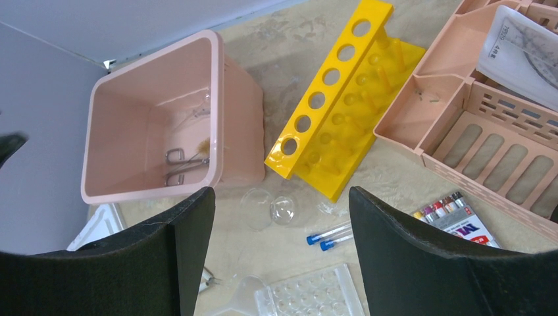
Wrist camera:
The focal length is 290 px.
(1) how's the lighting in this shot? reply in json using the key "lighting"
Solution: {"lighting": "bright"}
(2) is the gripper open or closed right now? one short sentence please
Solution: the gripper is open.
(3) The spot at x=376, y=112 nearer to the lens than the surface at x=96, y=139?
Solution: Yes
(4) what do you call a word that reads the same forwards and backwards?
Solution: a palindrome
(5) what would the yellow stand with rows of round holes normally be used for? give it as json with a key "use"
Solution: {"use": "holding tubes upright"}
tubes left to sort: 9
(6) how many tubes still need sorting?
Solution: 9 tubes
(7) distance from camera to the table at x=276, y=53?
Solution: 0.491 meters
